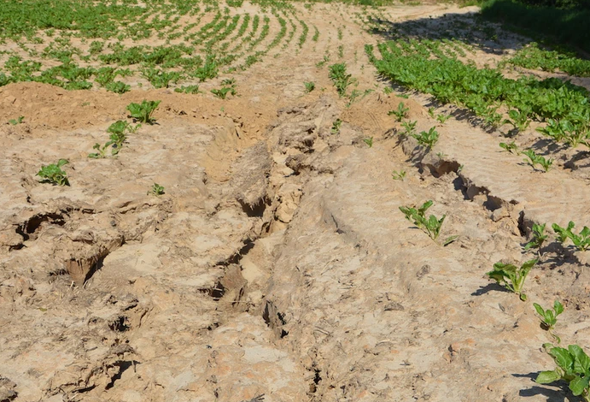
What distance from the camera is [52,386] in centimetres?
413

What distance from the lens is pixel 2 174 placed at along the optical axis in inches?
291

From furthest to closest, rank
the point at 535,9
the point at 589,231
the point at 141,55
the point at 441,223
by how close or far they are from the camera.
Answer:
the point at 535,9
the point at 141,55
the point at 441,223
the point at 589,231

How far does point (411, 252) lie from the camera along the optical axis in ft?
17.6

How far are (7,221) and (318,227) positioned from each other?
11.5 ft

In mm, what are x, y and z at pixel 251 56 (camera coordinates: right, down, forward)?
(-1380, -4628, 17916)

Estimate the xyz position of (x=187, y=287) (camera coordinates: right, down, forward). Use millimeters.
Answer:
(-1133, 919, 5799)

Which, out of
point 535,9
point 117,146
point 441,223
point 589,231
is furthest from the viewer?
point 535,9

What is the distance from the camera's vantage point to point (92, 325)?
4821 millimetres

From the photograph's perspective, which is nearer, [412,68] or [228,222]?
[228,222]

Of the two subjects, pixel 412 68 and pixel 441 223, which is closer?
pixel 441 223

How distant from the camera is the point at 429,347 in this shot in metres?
4.09

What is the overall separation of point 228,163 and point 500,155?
4.50m

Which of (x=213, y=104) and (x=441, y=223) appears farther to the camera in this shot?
(x=213, y=104)

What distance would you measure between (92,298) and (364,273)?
2.63 meters

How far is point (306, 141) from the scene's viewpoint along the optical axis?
32.3 ft

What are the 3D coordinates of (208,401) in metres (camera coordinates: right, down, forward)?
(-0.66, 1.53, 4.15)

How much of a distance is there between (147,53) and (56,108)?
7.16 metres

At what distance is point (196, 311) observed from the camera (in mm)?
5467

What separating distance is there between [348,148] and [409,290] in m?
4.07

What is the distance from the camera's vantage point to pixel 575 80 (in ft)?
44.9

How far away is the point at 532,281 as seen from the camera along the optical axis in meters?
4.74

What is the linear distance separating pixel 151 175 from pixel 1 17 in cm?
2016
